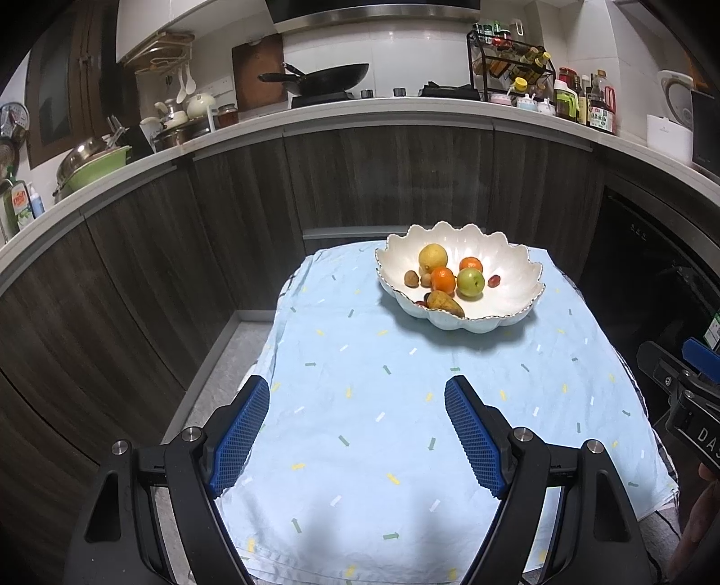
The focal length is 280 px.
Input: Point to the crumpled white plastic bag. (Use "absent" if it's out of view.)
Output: absent
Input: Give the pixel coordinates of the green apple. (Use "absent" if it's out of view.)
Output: (470, 282)
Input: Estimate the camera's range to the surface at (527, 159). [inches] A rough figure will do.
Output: 24
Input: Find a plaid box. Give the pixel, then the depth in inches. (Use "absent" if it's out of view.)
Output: absent
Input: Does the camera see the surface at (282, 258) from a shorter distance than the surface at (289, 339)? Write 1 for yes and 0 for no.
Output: 0
